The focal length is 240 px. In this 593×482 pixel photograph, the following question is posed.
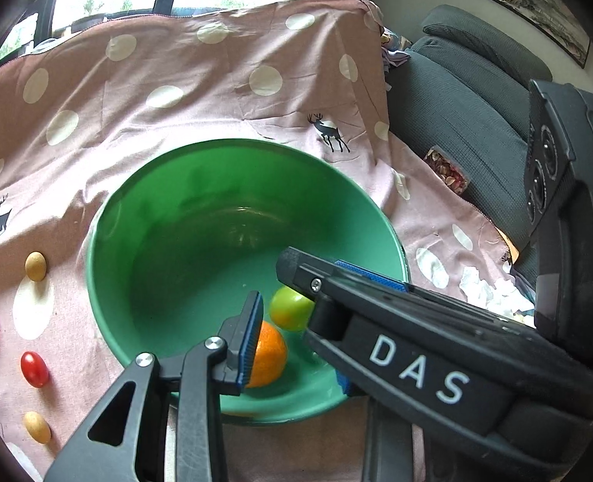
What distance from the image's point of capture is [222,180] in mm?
206

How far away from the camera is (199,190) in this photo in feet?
0.655

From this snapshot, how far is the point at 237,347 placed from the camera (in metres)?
0.078

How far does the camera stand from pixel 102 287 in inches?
3.48

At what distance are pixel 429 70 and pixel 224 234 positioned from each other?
0.766 m

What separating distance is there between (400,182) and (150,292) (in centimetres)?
42.4

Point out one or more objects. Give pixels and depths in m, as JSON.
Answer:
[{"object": "green fruit", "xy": [290, 310], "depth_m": 0.147}, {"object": "grey sofa", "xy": [470, 84], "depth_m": 0.473}, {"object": "green bowl", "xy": [149, 234], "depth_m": 0.166}, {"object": "snack packet", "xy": [448, 173], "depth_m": 0.435}]

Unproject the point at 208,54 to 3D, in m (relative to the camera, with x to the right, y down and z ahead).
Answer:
(-0.175, -0.368, 0.336)

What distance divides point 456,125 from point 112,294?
713 millimetres

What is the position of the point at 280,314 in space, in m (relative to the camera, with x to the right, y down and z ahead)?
(-0.011, 0.048, 0.149)

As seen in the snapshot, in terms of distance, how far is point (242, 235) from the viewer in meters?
0.216

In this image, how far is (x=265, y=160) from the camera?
0.665 feet

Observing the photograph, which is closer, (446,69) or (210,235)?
(210,235)

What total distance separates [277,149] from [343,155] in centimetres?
24.5

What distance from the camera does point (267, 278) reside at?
0.662 ft

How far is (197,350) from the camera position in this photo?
74mm

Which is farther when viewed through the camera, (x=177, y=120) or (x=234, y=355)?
(x=177, y=120)

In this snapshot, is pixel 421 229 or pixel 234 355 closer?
pixel 234 355
